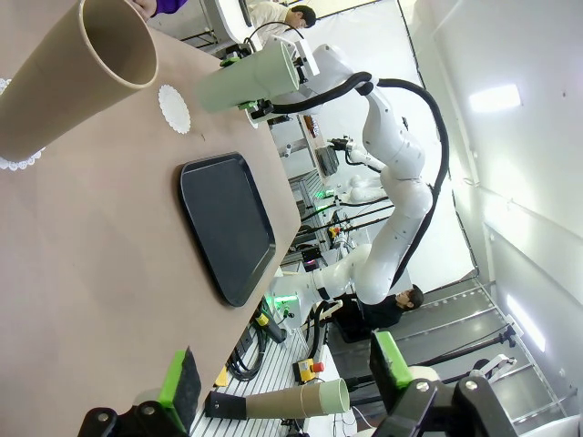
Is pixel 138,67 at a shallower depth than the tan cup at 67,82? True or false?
false
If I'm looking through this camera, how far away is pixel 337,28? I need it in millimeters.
~2999 millimeters
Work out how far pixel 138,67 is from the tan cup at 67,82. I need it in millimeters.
~65 millimeters
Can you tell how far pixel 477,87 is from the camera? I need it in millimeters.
~2827 millimeters
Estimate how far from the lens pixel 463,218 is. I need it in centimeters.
~372.5 centimeters
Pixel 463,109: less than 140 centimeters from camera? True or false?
false
